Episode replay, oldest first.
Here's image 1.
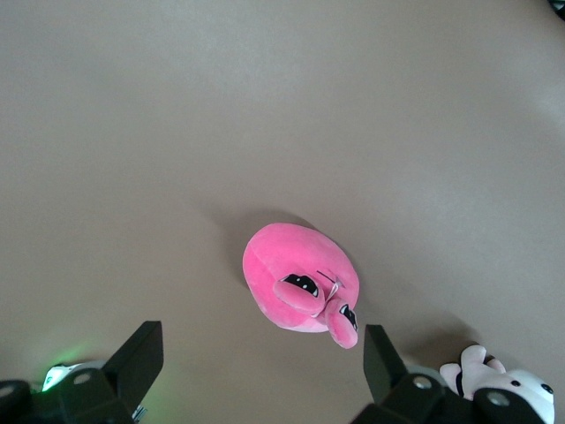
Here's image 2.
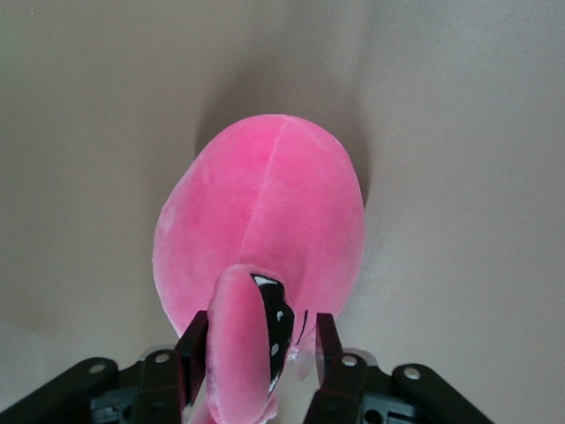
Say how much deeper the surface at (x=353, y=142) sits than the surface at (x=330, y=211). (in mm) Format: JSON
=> {"answer_mm": 65}
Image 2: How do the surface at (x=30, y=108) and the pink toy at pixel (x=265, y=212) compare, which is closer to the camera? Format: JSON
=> {"answer": "pink toy at pixel (x=265, y=212)"}
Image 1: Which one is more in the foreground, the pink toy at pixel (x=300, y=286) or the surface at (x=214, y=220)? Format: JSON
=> {"answer": "pink toy at pixel (x=300, y=286)"}
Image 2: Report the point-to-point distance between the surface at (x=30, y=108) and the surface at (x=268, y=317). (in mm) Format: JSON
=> {"answer_mm": 332}
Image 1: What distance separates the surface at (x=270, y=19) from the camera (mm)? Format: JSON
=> {"answer_mm": 487}
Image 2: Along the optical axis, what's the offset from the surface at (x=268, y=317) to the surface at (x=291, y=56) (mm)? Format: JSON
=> {"answer_mm": 95}
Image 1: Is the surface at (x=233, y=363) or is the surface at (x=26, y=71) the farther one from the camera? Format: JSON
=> {"answer": "surface at (x=233, y=363)"}
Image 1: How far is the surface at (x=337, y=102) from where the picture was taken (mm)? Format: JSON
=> {"answer_mm": 511}
